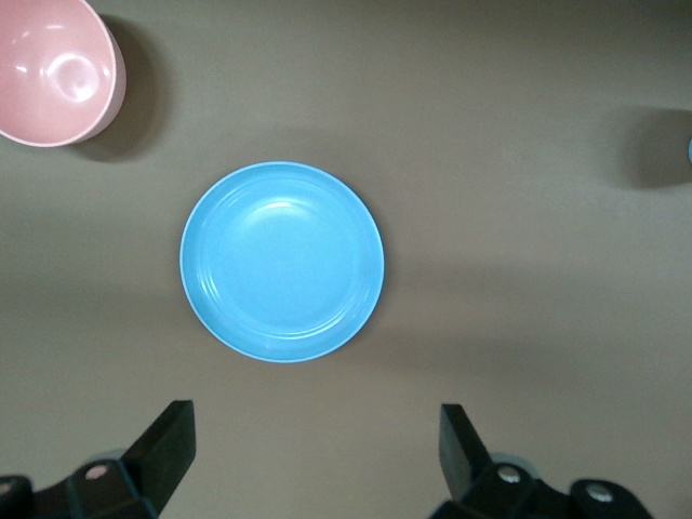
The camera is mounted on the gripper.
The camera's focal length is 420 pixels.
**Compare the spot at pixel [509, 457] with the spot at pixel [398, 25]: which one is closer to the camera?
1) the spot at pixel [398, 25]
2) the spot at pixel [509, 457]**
1

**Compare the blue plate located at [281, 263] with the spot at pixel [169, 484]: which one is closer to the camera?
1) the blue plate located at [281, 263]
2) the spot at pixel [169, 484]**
2

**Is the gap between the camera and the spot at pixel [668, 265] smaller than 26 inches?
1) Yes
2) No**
1

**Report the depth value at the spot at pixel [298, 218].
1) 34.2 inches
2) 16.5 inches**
2

